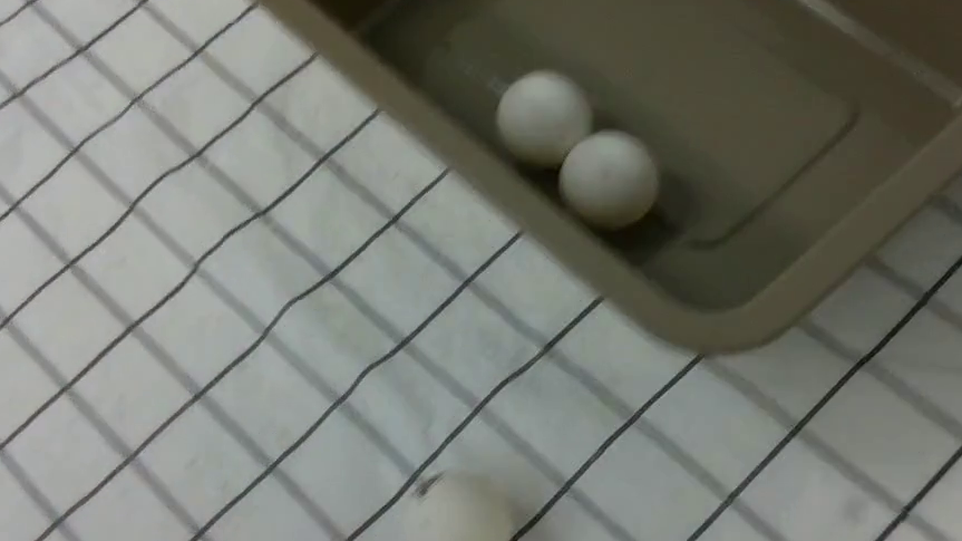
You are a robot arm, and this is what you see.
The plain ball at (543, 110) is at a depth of 42cm.
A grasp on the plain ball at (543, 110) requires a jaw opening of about 4cm.
